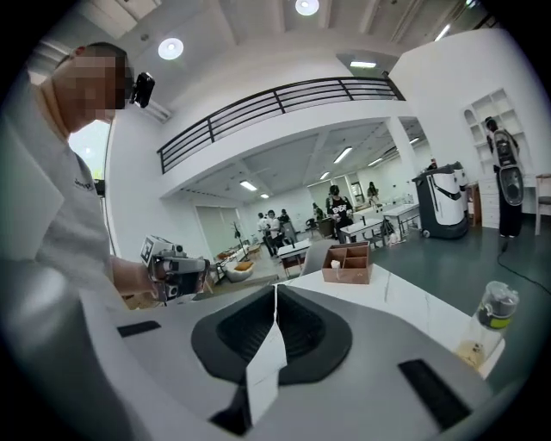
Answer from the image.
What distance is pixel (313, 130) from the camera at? 77.5 inches or so.
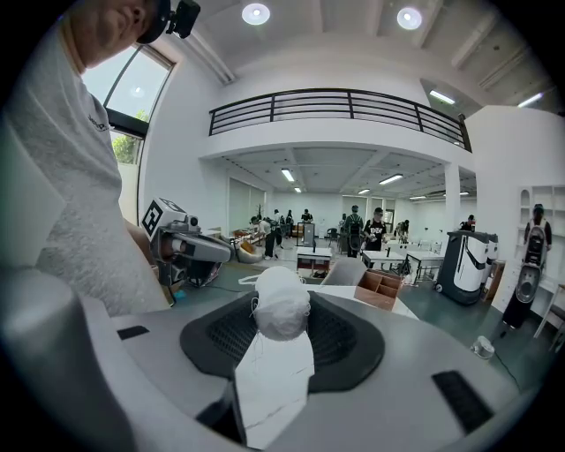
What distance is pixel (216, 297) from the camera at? 61.4 inches or so.
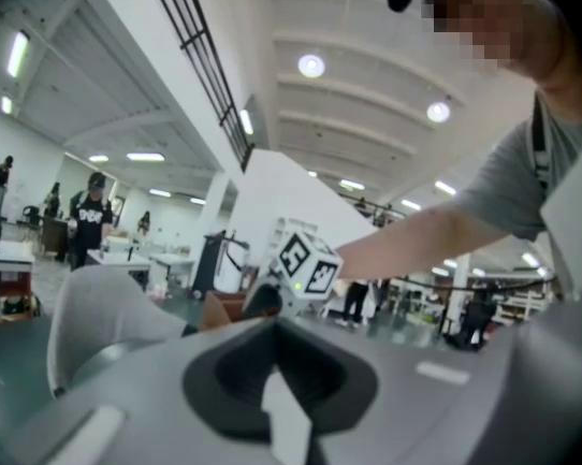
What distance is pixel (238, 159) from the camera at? 151.0 inches or so.
